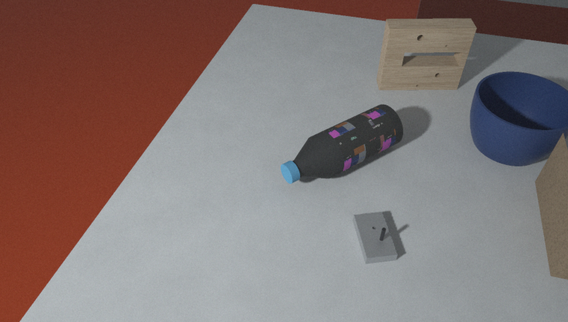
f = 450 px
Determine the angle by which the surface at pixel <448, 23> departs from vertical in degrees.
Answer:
90
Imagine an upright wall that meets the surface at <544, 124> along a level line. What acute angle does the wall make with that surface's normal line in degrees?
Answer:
72
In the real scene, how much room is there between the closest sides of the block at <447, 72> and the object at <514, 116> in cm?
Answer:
8
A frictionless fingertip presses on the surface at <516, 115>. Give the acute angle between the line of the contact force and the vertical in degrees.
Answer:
67
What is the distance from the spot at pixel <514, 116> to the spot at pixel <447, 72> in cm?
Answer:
13
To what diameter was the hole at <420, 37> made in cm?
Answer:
1
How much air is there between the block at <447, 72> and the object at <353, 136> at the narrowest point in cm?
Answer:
11
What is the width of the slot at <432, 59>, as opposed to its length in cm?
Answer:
3
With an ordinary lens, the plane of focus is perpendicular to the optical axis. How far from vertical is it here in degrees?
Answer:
45
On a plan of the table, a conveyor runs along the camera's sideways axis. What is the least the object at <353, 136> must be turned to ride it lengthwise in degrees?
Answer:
33
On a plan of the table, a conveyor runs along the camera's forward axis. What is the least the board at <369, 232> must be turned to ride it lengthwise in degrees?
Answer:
7
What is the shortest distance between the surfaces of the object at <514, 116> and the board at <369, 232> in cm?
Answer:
20
